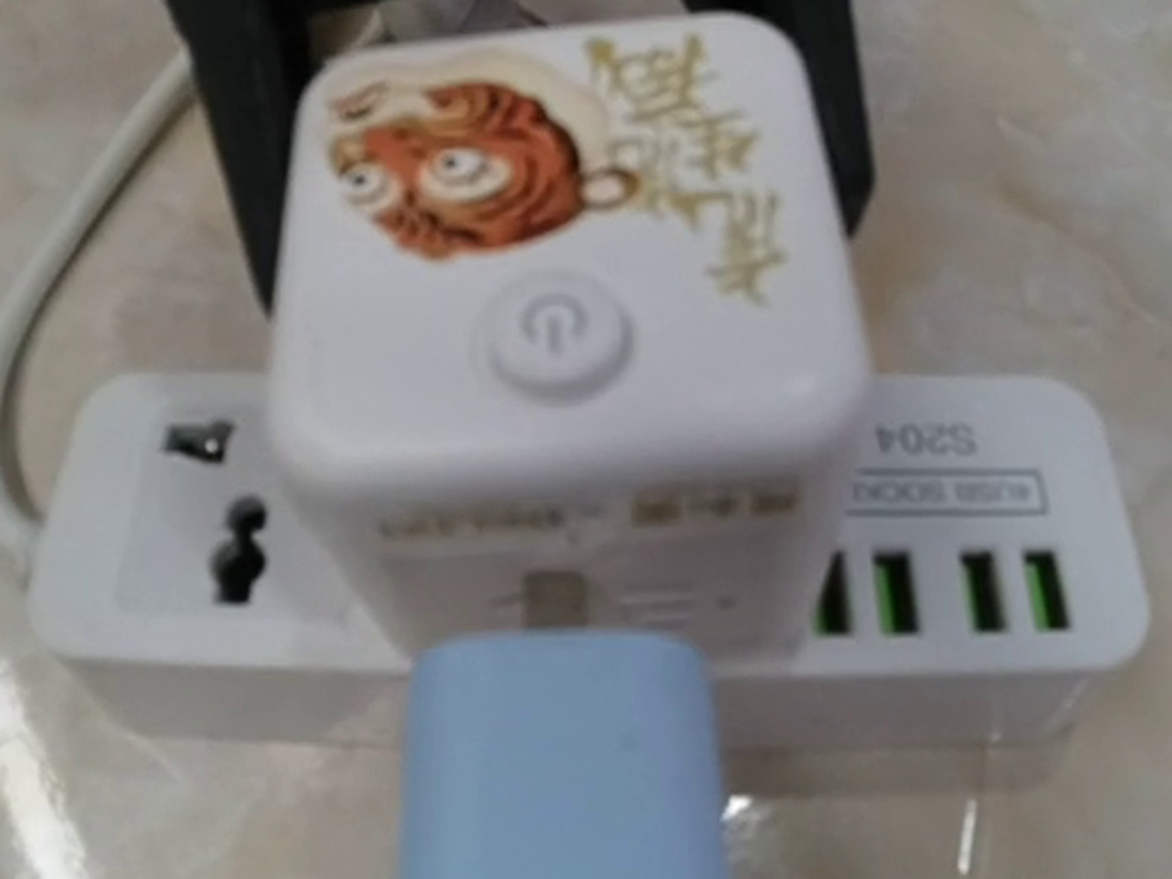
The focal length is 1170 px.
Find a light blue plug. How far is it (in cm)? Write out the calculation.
Location: (563, 779)
Edges: (405, 786), (720, 786)
Size in the image = 720 - 405 = 315 px
True size ≈ 2.5 cm
Distance = focal length × true size / size in the image = 1170 × 2.5 / 315 = 9.3 cm
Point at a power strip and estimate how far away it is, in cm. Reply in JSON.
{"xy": [983, 592], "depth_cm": 15.7}
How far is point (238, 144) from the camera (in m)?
0.124
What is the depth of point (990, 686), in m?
0.151
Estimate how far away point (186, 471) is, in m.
0.168
